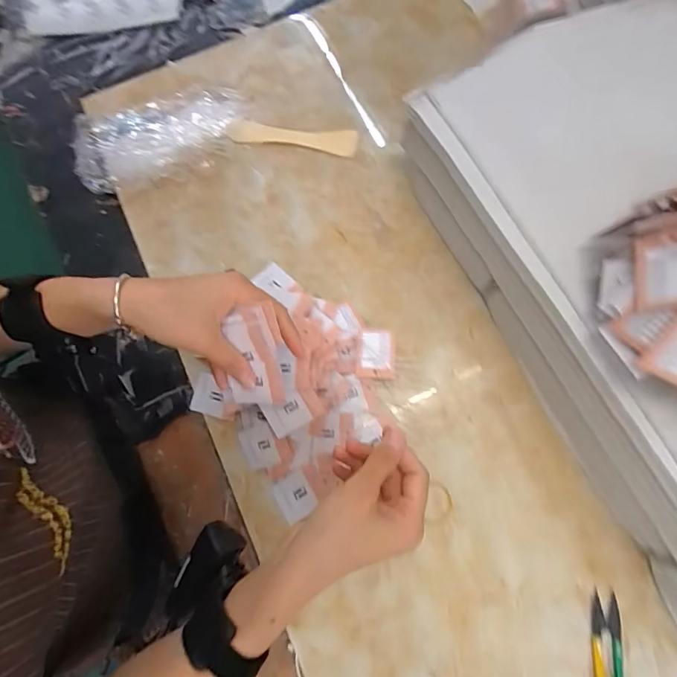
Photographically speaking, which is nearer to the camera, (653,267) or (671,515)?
(653,267)

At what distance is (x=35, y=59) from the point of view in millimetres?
569

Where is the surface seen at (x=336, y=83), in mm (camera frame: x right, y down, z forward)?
(-2, -321, 540)

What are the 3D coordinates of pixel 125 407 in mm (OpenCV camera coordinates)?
(-218, 70, 440)

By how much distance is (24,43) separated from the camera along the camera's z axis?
585mm

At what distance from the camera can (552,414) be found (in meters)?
0.41

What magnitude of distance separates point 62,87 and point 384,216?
1.489 feet

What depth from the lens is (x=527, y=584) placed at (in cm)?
37.3

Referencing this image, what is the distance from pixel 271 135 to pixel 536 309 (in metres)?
0.36

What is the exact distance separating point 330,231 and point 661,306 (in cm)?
31.0

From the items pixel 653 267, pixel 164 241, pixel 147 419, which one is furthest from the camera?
pixel 164 241

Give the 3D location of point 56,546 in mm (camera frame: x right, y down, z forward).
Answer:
(-165, 122, 251)

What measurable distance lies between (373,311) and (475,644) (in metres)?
0.31

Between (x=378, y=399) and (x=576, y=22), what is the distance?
389 mm

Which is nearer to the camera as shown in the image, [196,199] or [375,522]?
[375,522]

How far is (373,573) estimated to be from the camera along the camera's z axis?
37.8cm

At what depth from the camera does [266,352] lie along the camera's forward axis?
1.120 ft

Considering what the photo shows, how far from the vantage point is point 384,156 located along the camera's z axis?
494mm

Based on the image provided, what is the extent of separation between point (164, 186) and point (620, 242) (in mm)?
455

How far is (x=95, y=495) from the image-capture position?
1.148ft

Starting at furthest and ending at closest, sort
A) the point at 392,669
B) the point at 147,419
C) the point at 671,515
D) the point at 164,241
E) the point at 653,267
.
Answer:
the point at 164,241
the point at 147,419
the point at 392,669
the point at 671,515
the point at 653,267

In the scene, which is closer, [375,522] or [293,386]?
[375,522]

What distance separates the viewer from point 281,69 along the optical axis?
0.53 metres
